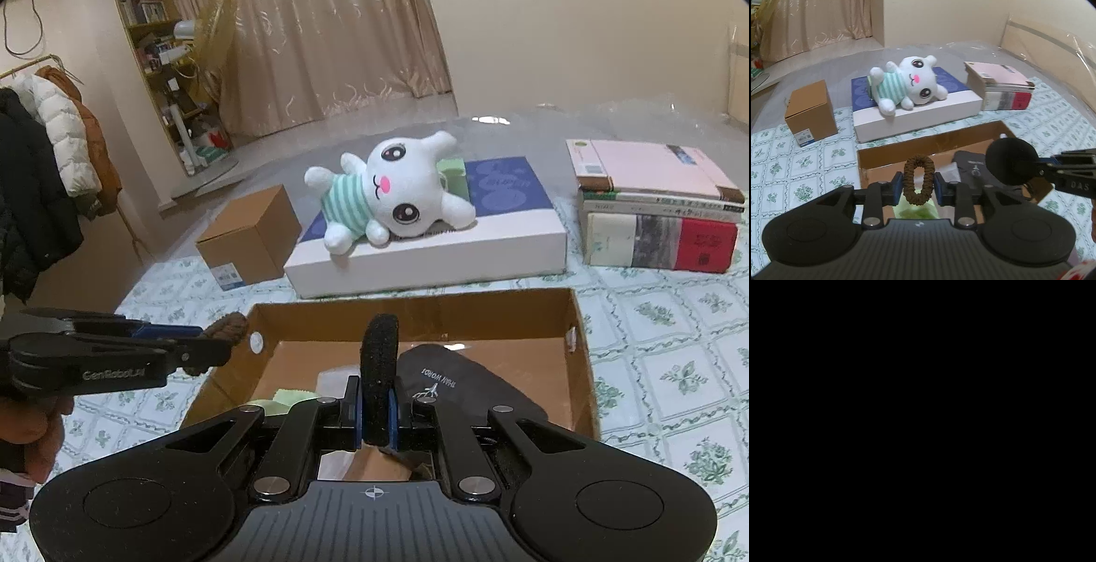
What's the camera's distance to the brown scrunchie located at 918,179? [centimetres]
29.0cm
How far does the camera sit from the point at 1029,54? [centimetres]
109.5cm
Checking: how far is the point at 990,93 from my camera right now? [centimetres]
45.6cm
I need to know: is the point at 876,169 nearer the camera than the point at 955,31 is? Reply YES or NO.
YES
